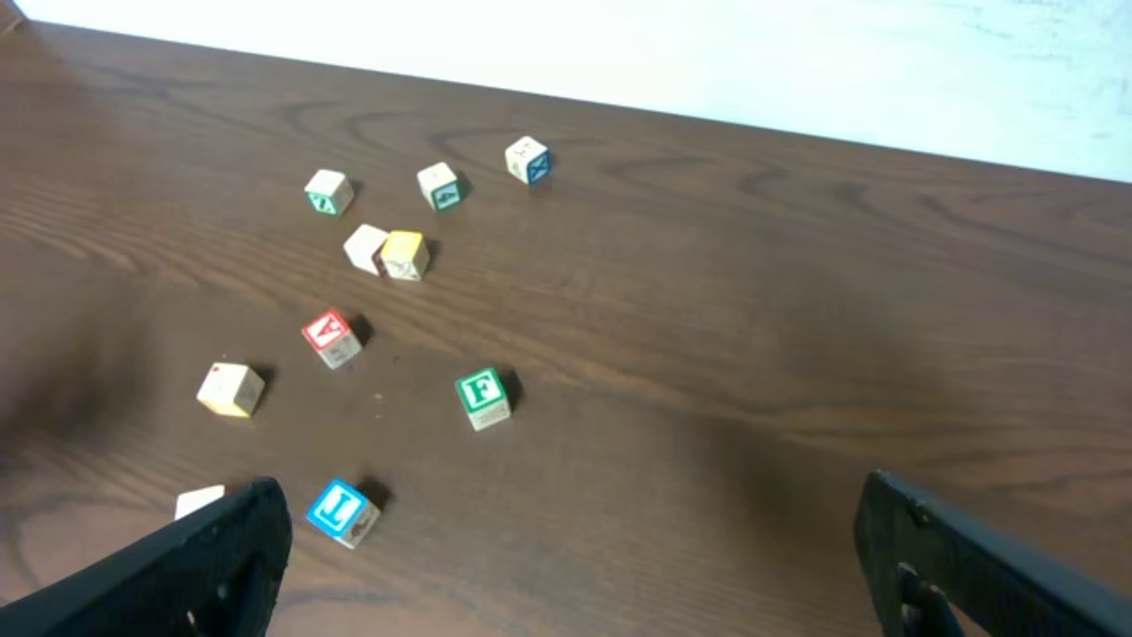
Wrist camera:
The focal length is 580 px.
What width must the gripper clear to close on the green block seen at [481, 390] (cm)? Just the number. Answer: 3.1
What does the cream-faced wooden cube seen at [230, 391] measure across (cm)? Just the number. Answer: 4.0
